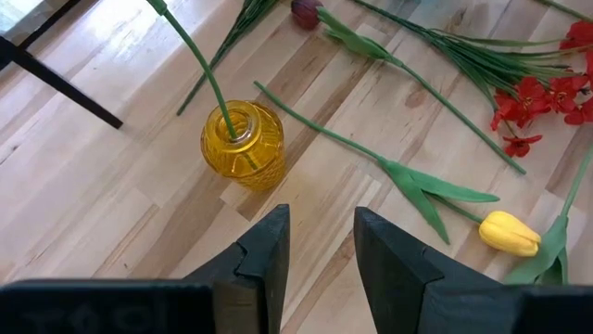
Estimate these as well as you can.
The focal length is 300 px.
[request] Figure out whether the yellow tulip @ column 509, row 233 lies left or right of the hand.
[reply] My answer: right.
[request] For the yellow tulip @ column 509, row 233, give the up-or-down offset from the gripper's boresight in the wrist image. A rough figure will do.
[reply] Offset is 8 centimetres down.
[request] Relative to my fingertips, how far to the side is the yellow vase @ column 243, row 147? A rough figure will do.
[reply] Maybe 5 centimetres left.
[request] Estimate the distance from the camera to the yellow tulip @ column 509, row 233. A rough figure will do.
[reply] 26 centimetres or so.
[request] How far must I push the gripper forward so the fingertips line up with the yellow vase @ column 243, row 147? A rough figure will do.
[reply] That'd be 13 centimetres.
